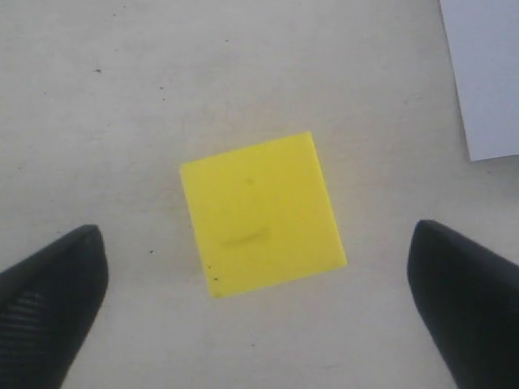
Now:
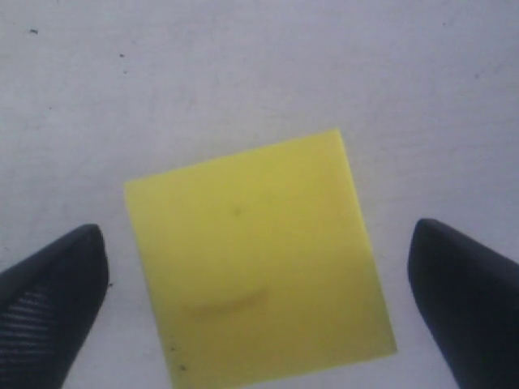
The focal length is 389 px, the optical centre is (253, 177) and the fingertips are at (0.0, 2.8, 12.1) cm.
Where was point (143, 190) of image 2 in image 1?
[192, 169]
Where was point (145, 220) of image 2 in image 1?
[193, 188]
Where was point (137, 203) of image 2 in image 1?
[188, 176]
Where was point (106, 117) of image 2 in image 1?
[151, 130]
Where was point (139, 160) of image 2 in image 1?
[174, 159]
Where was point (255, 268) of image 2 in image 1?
[261, 216]
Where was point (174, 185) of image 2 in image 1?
[211, 166]
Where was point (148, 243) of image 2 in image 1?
[195, 202]
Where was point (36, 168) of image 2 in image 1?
[97, 167]
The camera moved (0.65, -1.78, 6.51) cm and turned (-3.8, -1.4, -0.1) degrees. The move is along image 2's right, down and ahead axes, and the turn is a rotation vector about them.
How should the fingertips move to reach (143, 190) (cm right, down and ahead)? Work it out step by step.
Same point in image 1: (192, 169)
Lens distortion: small
With the camera's turn undone = (192, 169) rotated by (3.8, 1.4, 0.1) degrees = (202, 143)
Parallax in x = 202 - 143 = 59 px
Pixels from centre = 202 - 253 = -51 px
Depth = (focal length * move right - pixels from centre * move ahead) / parallax = (389 * 0.65 - (-51) * 6.51) / 59 = (252.85 - (-332.01)) / 59 = 584.86 / 59 = 9.9 cm
Right of the camera = (x - centre x) * depth / focal length = (143 - 253) * 9.9 / 389 = -2.8 cm
Down from the camera = (y - centre y) * depth / focal length = (190 - 177) * 9.9 / 389 = 0.3 cm
From the fingertips = (right, down, depth) - fingertips = (-2.8, 0.3, 9.9) - (0.0, 2.8, 12.1) = (-2.8, -2.5, -2.2) cm
If I closed now, would that point be between the fingertips? no
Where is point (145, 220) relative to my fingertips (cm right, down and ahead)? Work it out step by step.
Same point in image 1: (193, 188)
Lens distortion: small
With the camera's turn undone = (193, 188) rotated by (3.8, 1.4, 0.1) degrees = (203, 162)
Parallax in x = 203 - 145 = 58 px
Pixels from centre = 203 - 253 = -50 px
Depth = (focal length * move right - pixels from centre * move ahead) / parallax = (389 * 0.65 - (-50) * 6.51) / 58 = (252.85 - (-325.5)) / 58 = 578.35 / 58 = 10.0 cm
Right of the camera = (x - centre x) * depth / focal length = (145 - 253) * 10.0 / 389 = -2.8 cm
Down from the camera = (y - centre y) * depth / focal length = (220 - 177) * 10.0 / 389 = 1.1 cm
From the fingertips = (right, down, depth) - fingertips = (-2.8, 1.1, 10.0) - (0.0, 2.8, 12.1) = (-2.8, -1.7, -2.1) cm
If I closed now, would that point be between the fingertips? no
